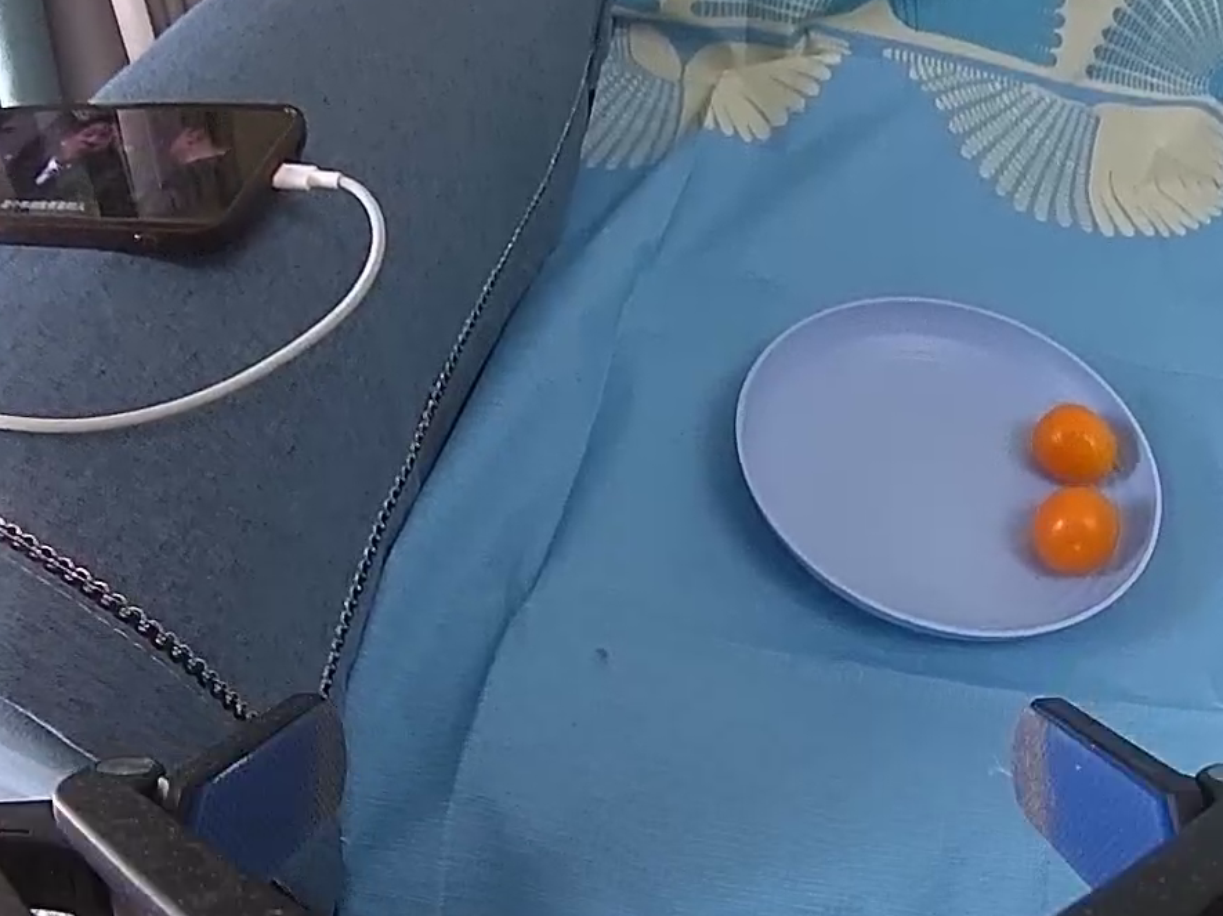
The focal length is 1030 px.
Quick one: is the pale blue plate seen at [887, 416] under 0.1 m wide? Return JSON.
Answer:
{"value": false}
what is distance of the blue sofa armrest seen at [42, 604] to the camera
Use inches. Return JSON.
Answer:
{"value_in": 8.7}
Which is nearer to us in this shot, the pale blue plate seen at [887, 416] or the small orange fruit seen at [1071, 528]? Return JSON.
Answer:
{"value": "small orange fruit"}
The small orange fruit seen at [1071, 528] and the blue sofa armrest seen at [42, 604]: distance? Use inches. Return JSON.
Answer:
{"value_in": 14.4}
